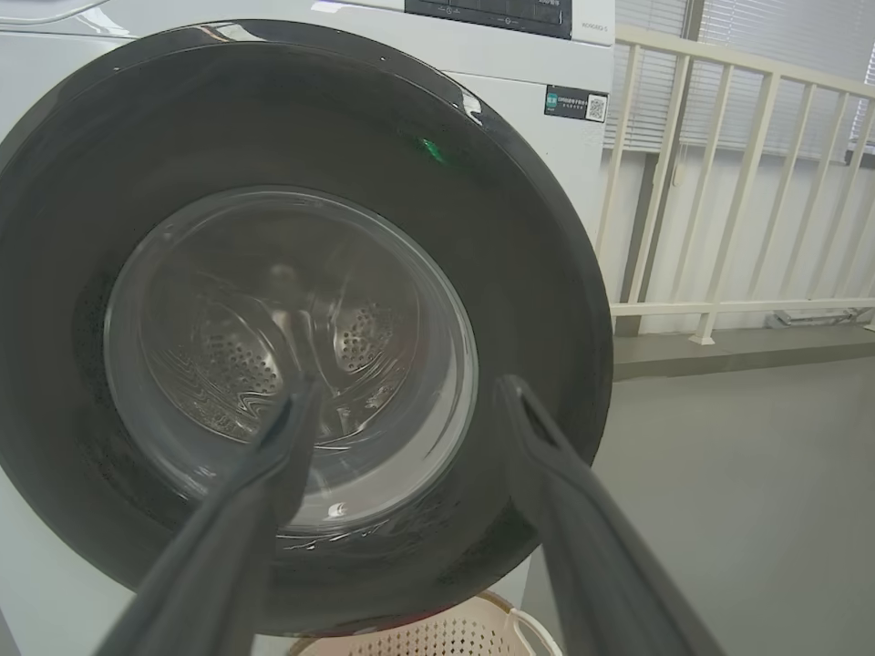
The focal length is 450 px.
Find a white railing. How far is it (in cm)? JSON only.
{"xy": [797, 267], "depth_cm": 166.9}
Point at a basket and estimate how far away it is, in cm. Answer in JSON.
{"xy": [473, 630], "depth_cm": 51.6}
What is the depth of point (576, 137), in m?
0.393
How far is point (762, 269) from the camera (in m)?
1.615
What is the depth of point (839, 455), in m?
1.043
